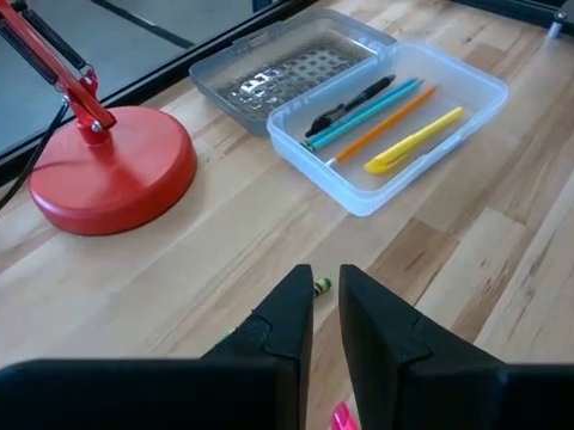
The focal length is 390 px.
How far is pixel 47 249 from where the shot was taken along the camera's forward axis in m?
0.324

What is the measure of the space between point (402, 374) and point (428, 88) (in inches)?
16.95

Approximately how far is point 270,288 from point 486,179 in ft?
0.735

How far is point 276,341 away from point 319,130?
0.346 metres

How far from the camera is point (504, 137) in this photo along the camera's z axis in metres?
0.390

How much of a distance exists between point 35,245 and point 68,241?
0.093 ft

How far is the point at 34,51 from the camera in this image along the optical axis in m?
0.300

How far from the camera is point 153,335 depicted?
274mm

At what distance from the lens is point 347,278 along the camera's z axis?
0.314 ft

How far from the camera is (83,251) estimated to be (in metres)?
0.322

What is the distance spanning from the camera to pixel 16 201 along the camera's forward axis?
1.179 feet

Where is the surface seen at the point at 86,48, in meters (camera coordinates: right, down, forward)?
(-1.249, -1.041, 2.427)

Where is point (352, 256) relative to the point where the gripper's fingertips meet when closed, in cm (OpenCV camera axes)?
(4.0, 1.3, 19.8)

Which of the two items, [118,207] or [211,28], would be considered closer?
[118,207]

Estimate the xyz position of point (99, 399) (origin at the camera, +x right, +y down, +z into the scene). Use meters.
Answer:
(-0.017, 0.017, 0.035)

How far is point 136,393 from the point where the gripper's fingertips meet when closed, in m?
0.079

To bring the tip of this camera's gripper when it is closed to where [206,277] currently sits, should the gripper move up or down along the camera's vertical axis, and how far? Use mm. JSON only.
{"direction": "down", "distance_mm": 29}

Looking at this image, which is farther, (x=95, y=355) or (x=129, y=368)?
(x=95, y=355)

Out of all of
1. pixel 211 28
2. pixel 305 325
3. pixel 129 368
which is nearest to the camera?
pixel 129 368

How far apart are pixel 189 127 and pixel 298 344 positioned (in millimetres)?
387

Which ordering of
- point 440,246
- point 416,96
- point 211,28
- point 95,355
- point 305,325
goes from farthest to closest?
point 211,28 > point 416,96 > point 440,246 > point 95,355 > point 305,325

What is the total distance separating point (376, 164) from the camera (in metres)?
0.357

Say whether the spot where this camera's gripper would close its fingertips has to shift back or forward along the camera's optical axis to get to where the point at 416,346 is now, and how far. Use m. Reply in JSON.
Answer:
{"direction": "back", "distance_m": 0.047}

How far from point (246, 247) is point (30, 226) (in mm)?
195

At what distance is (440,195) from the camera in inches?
13.53

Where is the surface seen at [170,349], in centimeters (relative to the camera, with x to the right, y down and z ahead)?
(-8.0, 9.3, 26.7)

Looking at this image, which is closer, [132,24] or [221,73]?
[221,73]
